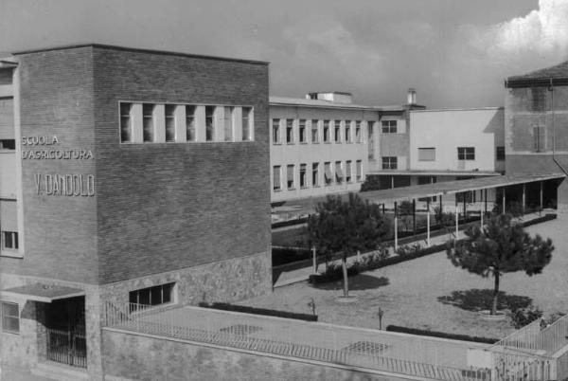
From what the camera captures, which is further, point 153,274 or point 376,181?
point 376,181

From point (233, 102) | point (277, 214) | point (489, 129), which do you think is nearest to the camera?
point (233, 102)

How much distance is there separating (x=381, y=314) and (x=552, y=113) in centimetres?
3569

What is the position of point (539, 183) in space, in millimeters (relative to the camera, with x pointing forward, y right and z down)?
(59812, 18123, -504)

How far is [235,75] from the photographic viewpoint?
2981cm

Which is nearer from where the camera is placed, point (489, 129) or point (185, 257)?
point (185, 257)

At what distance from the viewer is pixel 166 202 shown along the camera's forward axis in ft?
89.0

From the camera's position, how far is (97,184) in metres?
24.8

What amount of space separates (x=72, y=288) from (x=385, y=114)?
159 feet

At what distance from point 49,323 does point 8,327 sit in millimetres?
1646

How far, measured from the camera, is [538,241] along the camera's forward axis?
26.7 m

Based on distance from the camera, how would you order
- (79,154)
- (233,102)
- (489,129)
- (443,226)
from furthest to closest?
(489,129)
(443,226)
(233,102)
(79,154)

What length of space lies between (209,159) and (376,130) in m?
42.5

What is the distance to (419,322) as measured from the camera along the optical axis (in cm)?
2681

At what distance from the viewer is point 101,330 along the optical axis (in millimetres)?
24781

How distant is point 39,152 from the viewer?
2591 centimetres

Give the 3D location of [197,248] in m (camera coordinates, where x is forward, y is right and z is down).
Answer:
(28.39, -2.92, 1.96)

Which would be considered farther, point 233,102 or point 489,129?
point 489,129

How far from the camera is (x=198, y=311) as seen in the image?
2716 centimetres

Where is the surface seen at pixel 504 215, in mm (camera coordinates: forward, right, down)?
(27156, 7099, 809)

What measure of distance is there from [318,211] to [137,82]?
843cm

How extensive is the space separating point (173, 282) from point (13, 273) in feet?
16.6

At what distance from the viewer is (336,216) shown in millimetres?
29688
